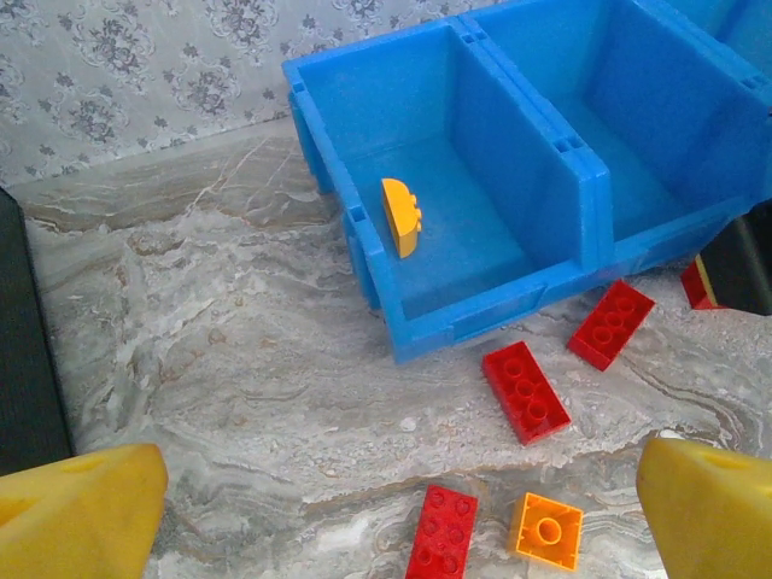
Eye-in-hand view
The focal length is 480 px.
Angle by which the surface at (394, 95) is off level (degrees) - 89 deg
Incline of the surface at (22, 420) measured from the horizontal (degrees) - 89 deg
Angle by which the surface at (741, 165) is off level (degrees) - 87 deg
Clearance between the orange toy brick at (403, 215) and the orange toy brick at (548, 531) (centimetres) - 20.1 cm
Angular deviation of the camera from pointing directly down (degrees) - 31 deg
